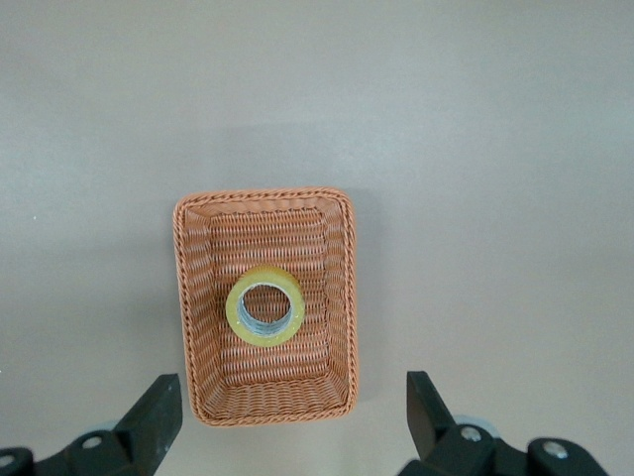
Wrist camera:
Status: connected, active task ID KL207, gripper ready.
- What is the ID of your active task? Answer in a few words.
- Task ID KL207
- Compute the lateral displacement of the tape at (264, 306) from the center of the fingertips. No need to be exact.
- Left 0.07 meters
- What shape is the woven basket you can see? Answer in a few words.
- Rectangular with rounded corners
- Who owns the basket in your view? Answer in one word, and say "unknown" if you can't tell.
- Unknown
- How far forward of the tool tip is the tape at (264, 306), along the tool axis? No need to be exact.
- 0.42 meters
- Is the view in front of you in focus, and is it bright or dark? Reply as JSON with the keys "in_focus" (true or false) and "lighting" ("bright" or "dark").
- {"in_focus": true, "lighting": "bright"}
